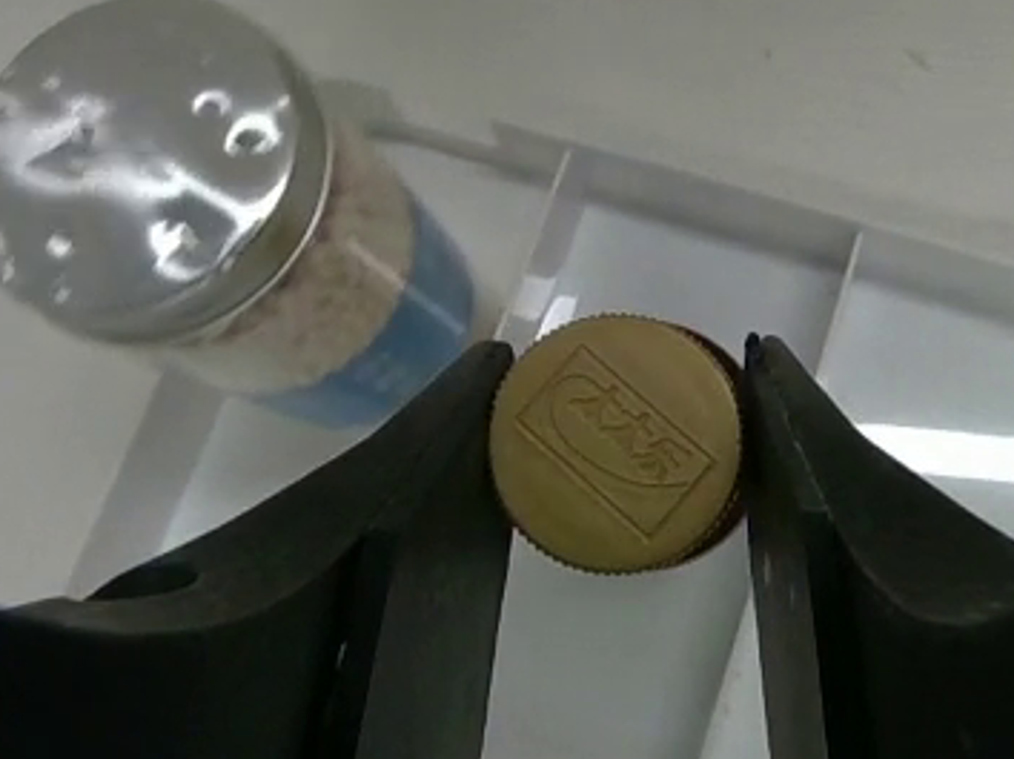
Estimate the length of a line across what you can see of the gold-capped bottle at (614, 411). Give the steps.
Actual span ~ 2.8 cm
Edge pixels: (614, 313), (614, 574)
Span in the image = 574 - 313 = 261 px
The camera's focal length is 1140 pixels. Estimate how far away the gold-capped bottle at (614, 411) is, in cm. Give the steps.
Depth = focal length * actual span / span in the image = 1140 * 2.8 / 261 = 12.2 cm
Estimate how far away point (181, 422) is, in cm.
32.0
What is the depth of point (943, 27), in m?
0.344
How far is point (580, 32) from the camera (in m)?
0.353
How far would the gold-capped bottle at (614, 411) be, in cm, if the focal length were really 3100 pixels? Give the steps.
Depth = focal length * actual span / span in the image = 3100 * 2.8 / 261 = 33.3 cm
